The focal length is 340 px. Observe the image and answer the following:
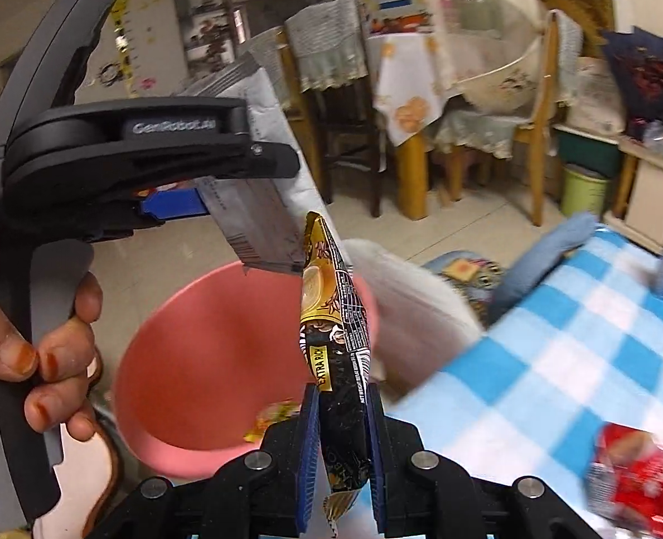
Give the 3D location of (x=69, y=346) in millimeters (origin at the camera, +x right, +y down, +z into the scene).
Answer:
(-94, 24, 94)

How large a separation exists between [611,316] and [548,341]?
0.093 m

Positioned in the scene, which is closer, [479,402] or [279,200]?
[279,200]

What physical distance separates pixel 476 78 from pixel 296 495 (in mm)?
1243

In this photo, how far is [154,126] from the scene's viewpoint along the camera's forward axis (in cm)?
8.6

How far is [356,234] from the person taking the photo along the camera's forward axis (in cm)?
140.6

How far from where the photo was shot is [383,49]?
1.018 metres

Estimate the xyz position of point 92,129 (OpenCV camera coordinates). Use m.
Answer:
(-0.068, -0.042, 0.074)

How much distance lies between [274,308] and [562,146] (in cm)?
146.7

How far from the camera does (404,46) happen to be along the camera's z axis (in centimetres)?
101.4

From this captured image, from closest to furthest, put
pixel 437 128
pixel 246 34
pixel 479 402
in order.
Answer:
pixel 479 402 < pixel 437 128 < pixel 246 34

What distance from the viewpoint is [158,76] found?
2.481m

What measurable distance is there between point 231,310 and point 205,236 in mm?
1448

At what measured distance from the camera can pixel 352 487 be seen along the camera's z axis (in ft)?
0.329

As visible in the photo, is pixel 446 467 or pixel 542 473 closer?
pixel 446 467

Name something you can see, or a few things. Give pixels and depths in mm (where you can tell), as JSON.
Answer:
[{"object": "silver bag", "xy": [261, 207], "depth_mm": 183}, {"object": "pink bin", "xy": [211, 363], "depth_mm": 333}, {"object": "blue-checked table", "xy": [567, 363], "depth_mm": 230}, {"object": "red wrapper", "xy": [640, 486]}, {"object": "black-and-gold snack wrapper", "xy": [336, 330], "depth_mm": 124}]

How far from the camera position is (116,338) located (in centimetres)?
110.6

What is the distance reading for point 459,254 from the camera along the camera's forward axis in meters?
0.695
